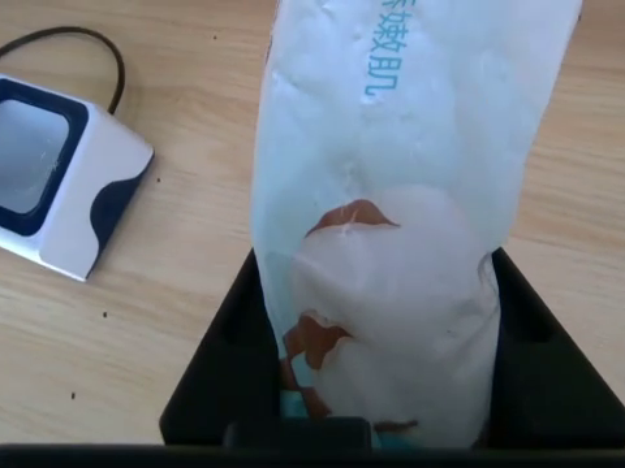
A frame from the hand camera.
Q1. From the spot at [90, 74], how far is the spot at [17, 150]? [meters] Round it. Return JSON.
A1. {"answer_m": 0.13}

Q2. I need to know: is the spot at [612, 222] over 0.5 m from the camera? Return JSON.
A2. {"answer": false}

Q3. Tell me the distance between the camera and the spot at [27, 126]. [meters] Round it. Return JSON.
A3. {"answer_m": 0.29}

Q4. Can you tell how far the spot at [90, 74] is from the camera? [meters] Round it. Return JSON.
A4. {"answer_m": 0.38}

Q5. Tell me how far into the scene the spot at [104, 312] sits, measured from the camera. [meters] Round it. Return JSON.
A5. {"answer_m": 0.31}

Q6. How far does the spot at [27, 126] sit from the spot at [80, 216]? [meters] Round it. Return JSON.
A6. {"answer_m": 0.07}

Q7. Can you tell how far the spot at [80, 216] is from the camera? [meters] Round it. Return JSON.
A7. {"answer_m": 0.29}

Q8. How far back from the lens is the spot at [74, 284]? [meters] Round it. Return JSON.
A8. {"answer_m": 0.32}

